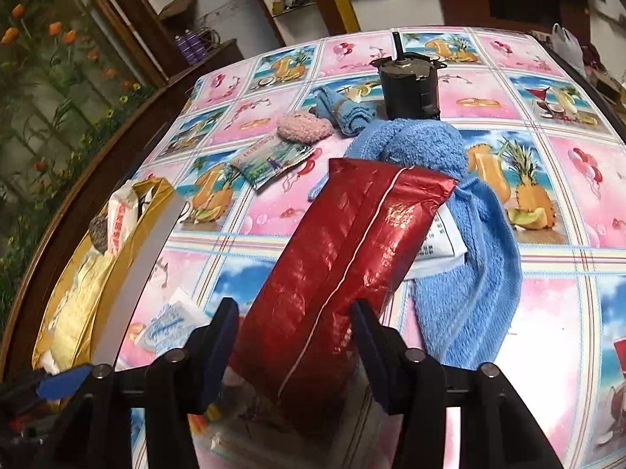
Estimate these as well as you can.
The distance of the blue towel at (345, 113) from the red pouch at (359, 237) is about 154 millimeters.
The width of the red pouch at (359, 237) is 59 millimeters.
